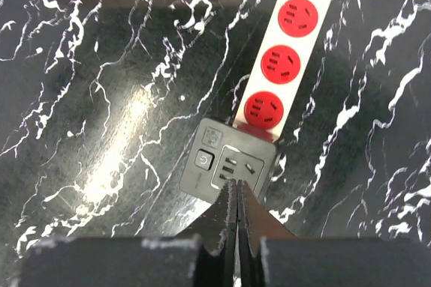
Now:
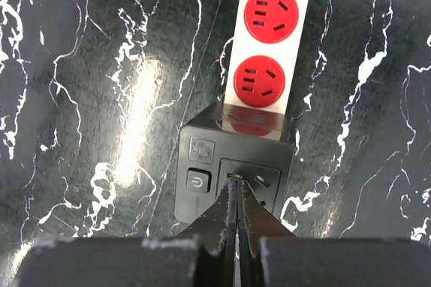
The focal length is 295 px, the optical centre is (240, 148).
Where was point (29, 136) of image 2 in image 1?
[60, 122]
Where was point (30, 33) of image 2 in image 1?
[88, 41]
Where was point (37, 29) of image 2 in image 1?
[94, 39]
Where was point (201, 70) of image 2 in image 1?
[218, 95]
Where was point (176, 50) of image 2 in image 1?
[202, 76]
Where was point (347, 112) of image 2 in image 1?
[325, 148]
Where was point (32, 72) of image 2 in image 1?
[80, 71]
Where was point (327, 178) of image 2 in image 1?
[302, 199]
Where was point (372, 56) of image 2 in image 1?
[348, 108]
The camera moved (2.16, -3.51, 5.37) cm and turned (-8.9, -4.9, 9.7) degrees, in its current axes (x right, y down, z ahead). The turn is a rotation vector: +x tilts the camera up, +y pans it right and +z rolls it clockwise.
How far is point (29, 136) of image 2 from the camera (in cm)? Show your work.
In image 1: (60, 122)
Lens distortion: small
Corrected for the turn = (60, 122) rotated by (8.9, 4.9, -9.7) degrees = (85, 105)
Disparity in x = 85 - 29 = 56 px
Pixels from centre = 85 - 240 = -155 px
Depth = (focal length · move right - pixels from centre · move ahead) / disparity = (295 · 2.16 - (-155) · 5.37) / 56 = (637.2 - (-832.35)) / 56 = 1469.55 / 56 = 26.2 cm
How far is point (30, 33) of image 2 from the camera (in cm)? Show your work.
In image 1: (88, 41)
Lens distortion: small
Corrected for the turn = (88, 41) rotated by (8.9, 4.9, -9.7) degrees = (90, 18)
Disparity in x = 90 - 30 = 60 px
Pixels from centre = 90 - 240 = -150 px
Depth = (focal length · move right - pixels from centre · move ahead) / disparity = (295 · 2.16 - (-150) · 5.37) / 60 = (637.2 - (-805.5)) / 60 = 1442.7 / 60 = 24.0 cm
